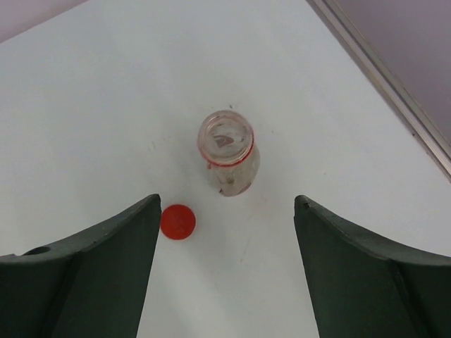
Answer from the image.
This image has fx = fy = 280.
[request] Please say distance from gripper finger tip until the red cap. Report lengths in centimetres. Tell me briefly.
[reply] The red cap is 17.3cm away.
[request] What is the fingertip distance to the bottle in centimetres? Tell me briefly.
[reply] 5.6cm.
